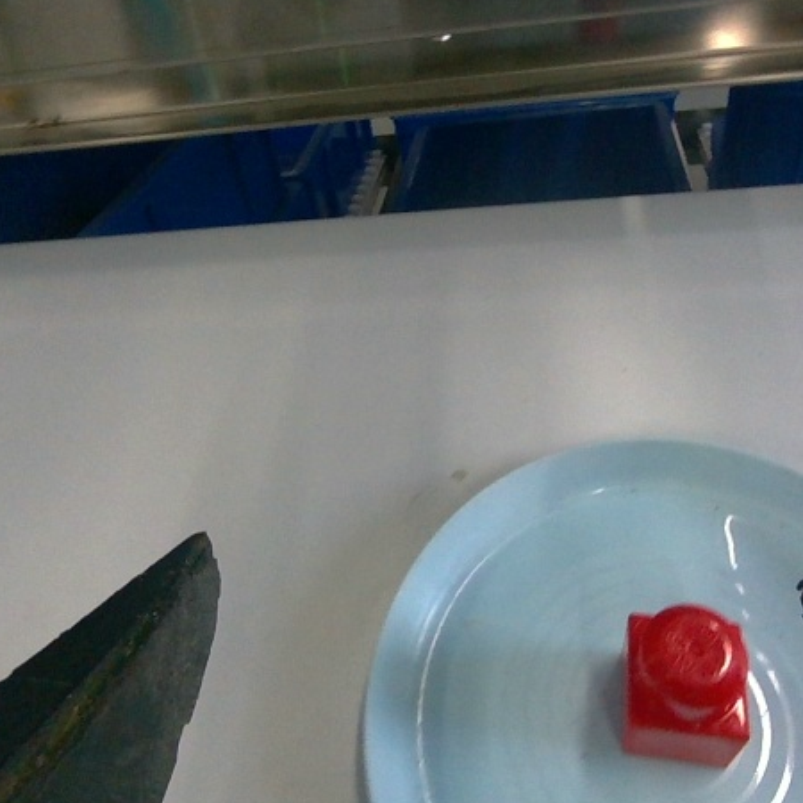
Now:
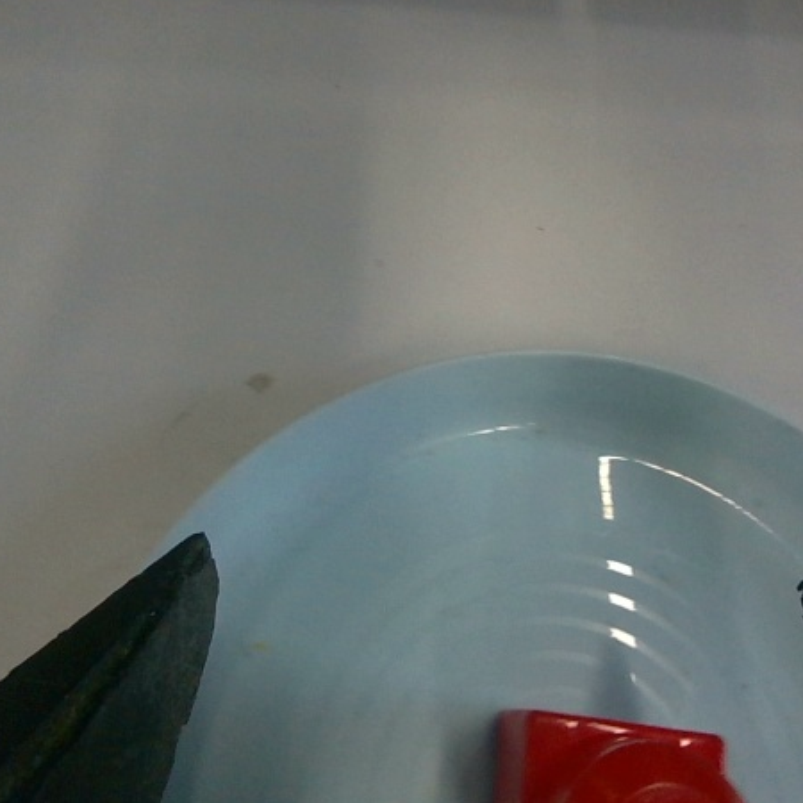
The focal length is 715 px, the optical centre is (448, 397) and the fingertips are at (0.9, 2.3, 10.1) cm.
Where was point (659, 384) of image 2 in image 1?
[706, 453]
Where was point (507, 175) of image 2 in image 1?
[599, 339]
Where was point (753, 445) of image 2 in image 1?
[774, 487]
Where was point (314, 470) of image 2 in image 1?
[497, 520]
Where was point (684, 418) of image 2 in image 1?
[726, 473]
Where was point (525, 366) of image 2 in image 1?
[617, 449]
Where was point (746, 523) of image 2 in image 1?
[776, 539]
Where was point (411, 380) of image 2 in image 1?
[546, 464]
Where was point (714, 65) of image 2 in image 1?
[736, 252]
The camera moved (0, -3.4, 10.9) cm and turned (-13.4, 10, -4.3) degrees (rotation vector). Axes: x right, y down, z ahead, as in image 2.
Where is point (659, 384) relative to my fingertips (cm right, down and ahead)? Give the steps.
Same point in image 1: (706, 453)
Lens distortion: small
Corrected for the turn = (706, 453) rotated by (13.4, -10, 4.3) degrees = (574, 300)
Shift in x = 574 - 659 = -85 px
Pixels from centre = 574 - 448 = 126 px
Depth = (focal length * move right - pixels from centre * move ahead) / shift = (715 * 0 - 126 * 10.9) / (-85) = (0 - 1373.4) / (-85) = -1373.4 / (-85) = 16.2 cm
Right of the camera = (x - centre x) * depth / focal length = (659 - 448) * 16.2 / 715 = 4.8 cm
Down from the camera = (y - centre y) * depth / focal length = (384 - 397) * 16.2 / 715 = -0.3 cm
From the fingertips = (right, down, depth) - fingertips = (4.8, -0.3, 16.2) - (0.9, 2.3, 10.1) = (3.9, -2.6, 6.1) cm
Between the fingers? no
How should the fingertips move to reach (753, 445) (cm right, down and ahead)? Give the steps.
Same point in image 1: (774, 487)
Lens distortion: small
Corrected for the turn = (774, 487) rotated by (13.4, -10, 4.3) degrees = (631, 337)
Shift in x = 631 - 753 = -122 px
Pixels from centre = 631 - 448 = 183 px
Depth = (focal length * move right - pixels from centre * move ahead) / shift = (715 * 0 - 183 * 10.9) / (-122) = (0 - 1994.7) / (-122) = -1994.7 / (-122) = 16.4 cm
Right of the camera = (x - centre x) * depth / focal length = (753 - 448) * 16.4 / 715 = 7.0 cm
Down from the camera = (y - centre y) * depth / focal length = (445 - 397) * 16.4 / 715 = 1.1 cm
From the fingertips = (right, down, depth) - fingertips = (7.0, 1.1, 16.4) - (0.9, 2.3, 10.1) = (6.1, -1.2, 6.3) cm
Between the fingers? no
